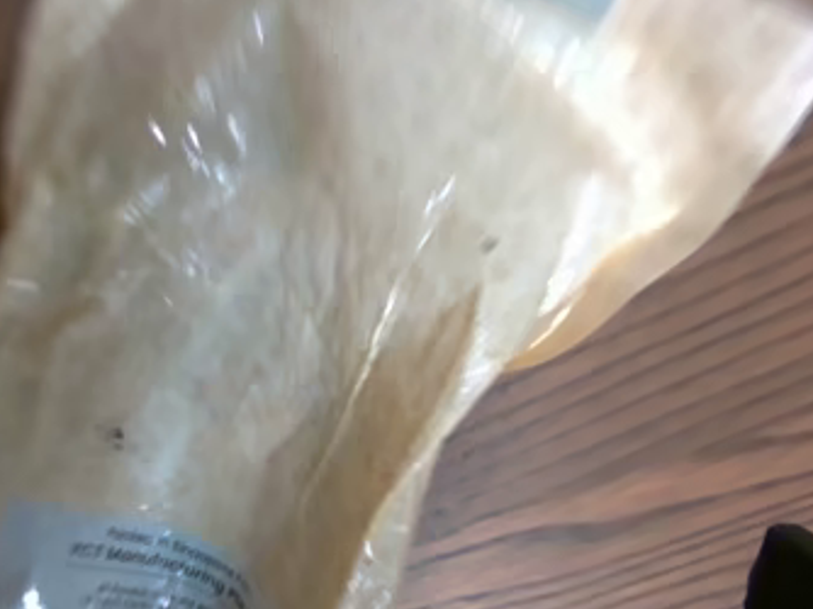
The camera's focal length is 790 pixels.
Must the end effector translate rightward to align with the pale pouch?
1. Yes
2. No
1. Yes

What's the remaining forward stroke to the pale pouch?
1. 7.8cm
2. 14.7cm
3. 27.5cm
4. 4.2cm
1. 7.8cm

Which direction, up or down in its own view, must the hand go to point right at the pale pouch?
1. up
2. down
1. up

